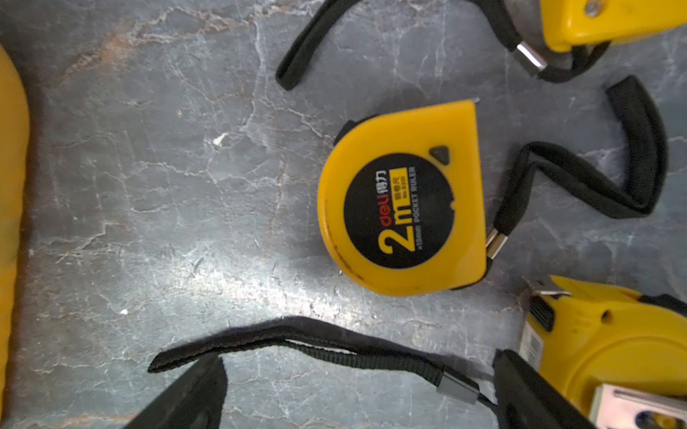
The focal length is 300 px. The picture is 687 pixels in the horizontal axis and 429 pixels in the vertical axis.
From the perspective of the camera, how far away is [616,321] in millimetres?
96

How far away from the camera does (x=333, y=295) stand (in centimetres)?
13.6

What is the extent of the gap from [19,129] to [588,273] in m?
0.235

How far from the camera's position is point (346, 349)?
0.138 meters

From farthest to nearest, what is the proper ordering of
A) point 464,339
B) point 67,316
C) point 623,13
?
point 67,316
point 464,339
point 623,13

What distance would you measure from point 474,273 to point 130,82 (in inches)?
6.06

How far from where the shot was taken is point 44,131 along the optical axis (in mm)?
140

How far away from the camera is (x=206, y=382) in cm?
8.7

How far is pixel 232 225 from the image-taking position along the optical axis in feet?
0.446

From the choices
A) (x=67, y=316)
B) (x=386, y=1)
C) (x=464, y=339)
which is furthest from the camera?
(x=67, y=316)

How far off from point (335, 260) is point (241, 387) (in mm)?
94

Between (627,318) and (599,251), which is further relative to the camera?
(599,251)

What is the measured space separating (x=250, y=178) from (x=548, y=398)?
0.389 feet

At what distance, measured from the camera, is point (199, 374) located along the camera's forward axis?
0.282ft

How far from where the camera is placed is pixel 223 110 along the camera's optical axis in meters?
0.126

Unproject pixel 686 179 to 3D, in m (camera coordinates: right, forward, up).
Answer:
(0.127, 0.106, 0.012)

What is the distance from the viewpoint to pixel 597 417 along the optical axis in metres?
0.097

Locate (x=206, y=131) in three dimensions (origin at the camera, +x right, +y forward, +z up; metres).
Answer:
(-0.057, 0.129, 0.033)

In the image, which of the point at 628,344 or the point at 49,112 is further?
the point at 49,112

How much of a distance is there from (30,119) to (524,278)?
0.219 metres

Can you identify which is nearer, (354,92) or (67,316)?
(354,92)

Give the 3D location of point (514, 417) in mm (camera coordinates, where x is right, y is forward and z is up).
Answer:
(47, 82, -52)

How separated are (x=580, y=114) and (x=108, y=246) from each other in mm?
208
